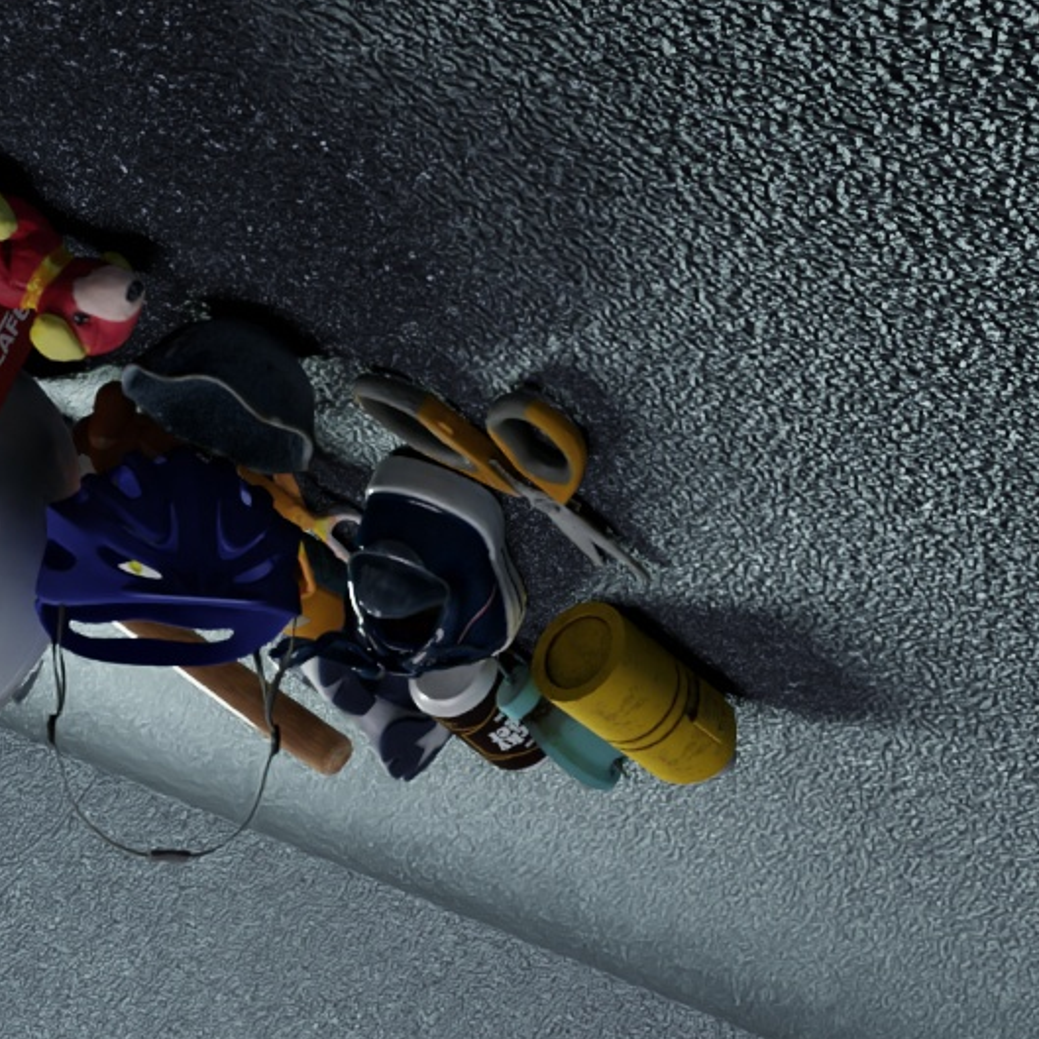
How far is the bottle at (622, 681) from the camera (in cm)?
114.6
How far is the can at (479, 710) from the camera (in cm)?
131.3
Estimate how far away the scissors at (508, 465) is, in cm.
95.3
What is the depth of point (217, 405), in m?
0.91
